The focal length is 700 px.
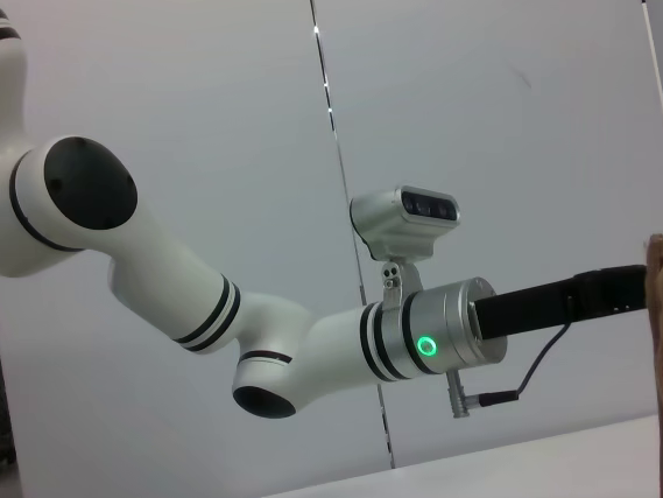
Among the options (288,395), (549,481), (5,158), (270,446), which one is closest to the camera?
(5,158)

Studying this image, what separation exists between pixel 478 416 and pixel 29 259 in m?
0.569

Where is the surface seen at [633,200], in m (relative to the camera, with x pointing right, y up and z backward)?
(0.366, 0.060, -0.857)

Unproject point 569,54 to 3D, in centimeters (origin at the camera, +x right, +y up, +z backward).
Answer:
(28.8, 23.6, -85.6)

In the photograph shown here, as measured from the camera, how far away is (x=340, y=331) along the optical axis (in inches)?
21.07

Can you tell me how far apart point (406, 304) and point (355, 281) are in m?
0.333

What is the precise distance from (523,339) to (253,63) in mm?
464

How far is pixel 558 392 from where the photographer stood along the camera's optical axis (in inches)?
33.51

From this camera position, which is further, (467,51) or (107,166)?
(467,51)

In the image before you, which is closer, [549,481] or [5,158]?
[5,158]

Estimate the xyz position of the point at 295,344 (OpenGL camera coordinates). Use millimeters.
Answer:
(-28, -75, -551)

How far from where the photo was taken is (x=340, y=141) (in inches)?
33.25

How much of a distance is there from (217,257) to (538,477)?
42.8cm

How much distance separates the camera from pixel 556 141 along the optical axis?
85.4 centimetres

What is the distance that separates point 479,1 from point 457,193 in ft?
0.758

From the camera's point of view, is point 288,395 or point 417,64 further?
point 417,64

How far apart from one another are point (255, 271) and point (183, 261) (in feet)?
1.076

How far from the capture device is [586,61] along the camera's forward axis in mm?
856

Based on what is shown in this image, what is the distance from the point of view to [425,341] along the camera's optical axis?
0.493 m

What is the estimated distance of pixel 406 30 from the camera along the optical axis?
0.848 meters

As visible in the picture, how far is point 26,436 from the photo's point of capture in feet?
2.680

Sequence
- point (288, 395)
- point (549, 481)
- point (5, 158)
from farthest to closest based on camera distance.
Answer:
point (549, 481)
point (288, 395)
point (5, 158)

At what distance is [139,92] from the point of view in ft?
2.740
